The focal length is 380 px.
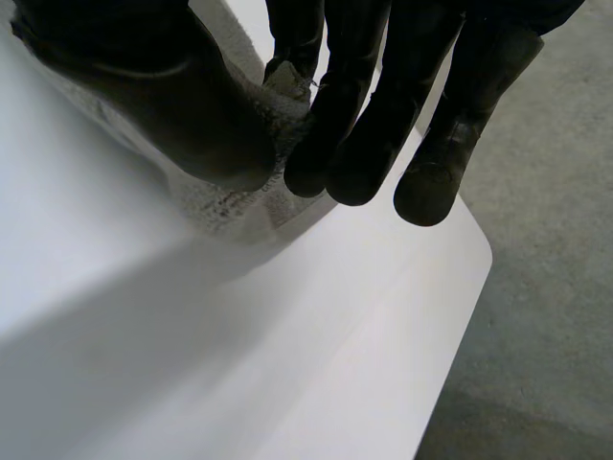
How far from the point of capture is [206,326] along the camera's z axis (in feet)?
0.88

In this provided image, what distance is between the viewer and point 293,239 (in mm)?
354

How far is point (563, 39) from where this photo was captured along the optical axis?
548 mm

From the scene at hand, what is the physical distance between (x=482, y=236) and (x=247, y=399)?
0.58 m

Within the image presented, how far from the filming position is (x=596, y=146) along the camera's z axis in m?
0.57

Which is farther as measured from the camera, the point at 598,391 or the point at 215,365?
the point at 598,391

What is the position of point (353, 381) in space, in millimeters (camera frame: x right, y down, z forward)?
(47, 145, 351)

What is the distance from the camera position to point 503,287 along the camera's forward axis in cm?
73.9

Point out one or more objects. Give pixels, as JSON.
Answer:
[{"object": "towel", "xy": [255, 195]}]

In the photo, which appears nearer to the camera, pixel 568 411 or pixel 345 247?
pixel 345 247

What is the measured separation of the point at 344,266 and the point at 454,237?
29.7 cm

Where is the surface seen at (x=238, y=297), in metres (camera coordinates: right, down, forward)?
(-0.050, 0.055, 0.294)

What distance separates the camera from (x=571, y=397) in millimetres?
744

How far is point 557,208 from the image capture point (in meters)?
0.64

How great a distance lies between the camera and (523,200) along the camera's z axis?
661mm

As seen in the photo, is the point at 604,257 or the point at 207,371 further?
the point at 604,257

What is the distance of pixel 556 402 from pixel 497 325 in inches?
7.75

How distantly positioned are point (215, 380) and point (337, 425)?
0.420 ft
